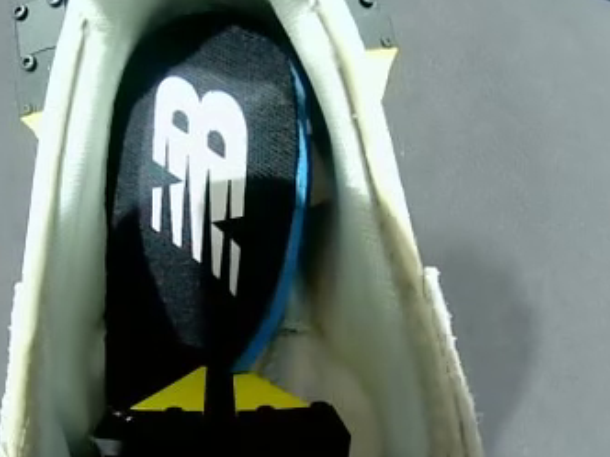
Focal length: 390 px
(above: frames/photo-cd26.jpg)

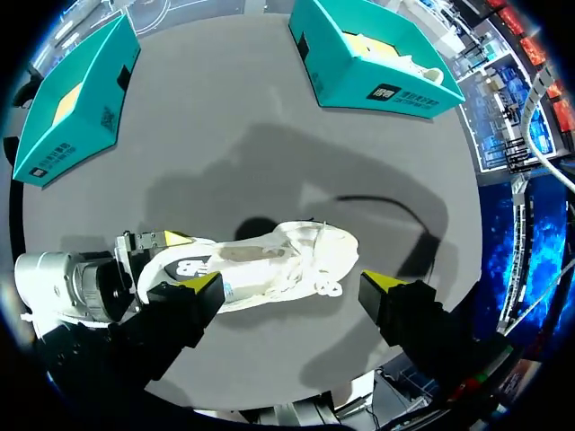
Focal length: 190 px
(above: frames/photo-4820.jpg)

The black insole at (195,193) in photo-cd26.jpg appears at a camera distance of 9.6 cm.
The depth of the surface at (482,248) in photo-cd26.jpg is 16.7 cm.
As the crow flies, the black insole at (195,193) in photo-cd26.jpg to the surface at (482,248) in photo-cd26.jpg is 13.2 cm.
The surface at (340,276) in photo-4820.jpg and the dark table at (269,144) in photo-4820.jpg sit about 22.7 cm from each other.
